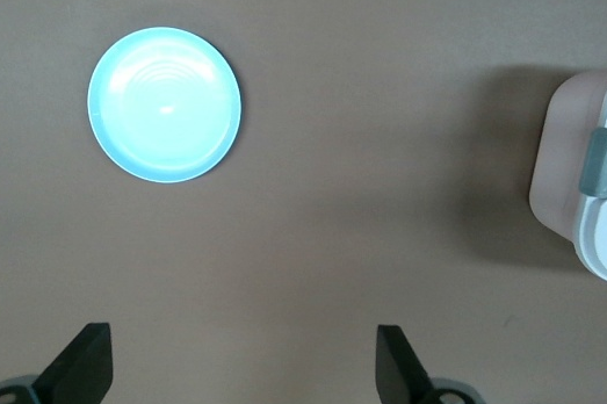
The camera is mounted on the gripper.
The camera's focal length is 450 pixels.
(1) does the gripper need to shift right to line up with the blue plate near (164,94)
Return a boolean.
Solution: False
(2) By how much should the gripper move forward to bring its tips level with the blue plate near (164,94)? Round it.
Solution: About 16 inches.
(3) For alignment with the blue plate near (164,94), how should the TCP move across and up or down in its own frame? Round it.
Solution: Left by 5 inches / up by 5 inches.
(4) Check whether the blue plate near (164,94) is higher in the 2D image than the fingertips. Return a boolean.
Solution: True.
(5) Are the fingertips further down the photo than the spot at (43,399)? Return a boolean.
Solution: False.
